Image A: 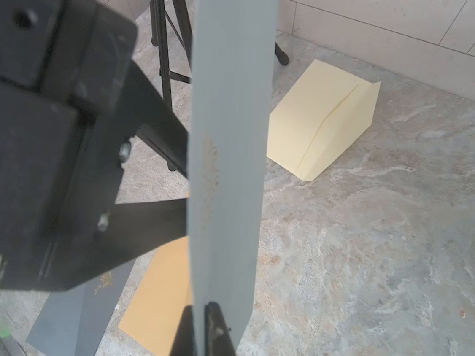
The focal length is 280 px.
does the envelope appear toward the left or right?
right
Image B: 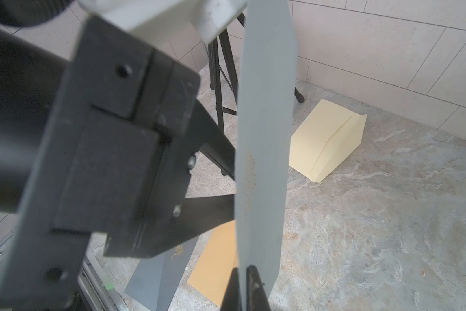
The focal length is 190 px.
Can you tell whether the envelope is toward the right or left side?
right
